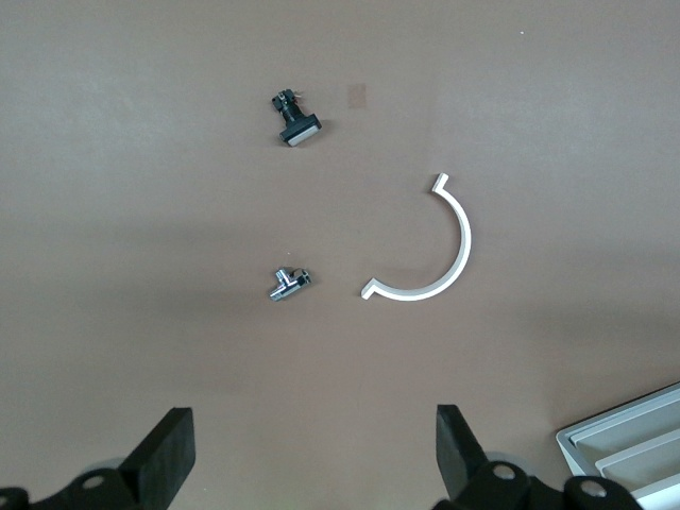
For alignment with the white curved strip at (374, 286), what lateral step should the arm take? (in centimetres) It comes to 5.2 centimetres right.
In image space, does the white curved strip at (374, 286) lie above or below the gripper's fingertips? In the photo, the white curved strip at (374, 286) is above the gripper's fingertips.
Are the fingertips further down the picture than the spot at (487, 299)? Yes.
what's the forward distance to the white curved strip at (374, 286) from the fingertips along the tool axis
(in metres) That'd be 0.394 metres.
